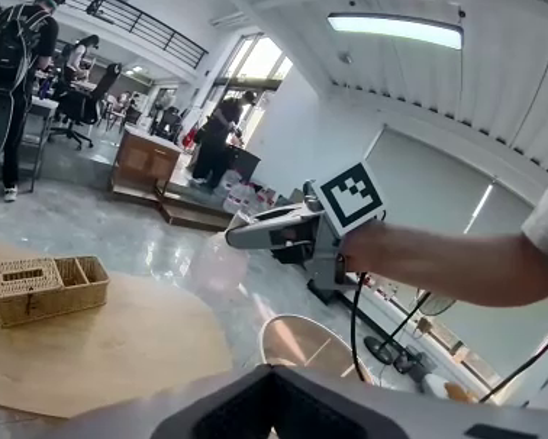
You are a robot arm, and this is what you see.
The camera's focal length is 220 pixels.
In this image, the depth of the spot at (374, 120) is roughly 334.6 centimetres.
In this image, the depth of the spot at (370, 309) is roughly 278.6 centimetres.
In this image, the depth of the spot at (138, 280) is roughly 71.7 centimetres.
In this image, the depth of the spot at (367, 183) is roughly 22.5 centimetres.
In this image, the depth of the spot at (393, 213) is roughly 302.1 centimetres.
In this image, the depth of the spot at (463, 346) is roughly 204.3 centimetres.
